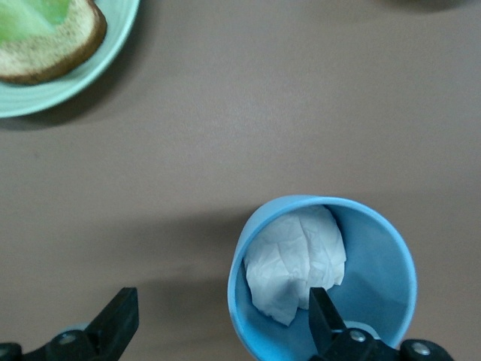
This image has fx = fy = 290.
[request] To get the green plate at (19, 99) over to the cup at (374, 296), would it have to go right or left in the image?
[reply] right
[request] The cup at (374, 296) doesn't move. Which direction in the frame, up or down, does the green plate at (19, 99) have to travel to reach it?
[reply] down
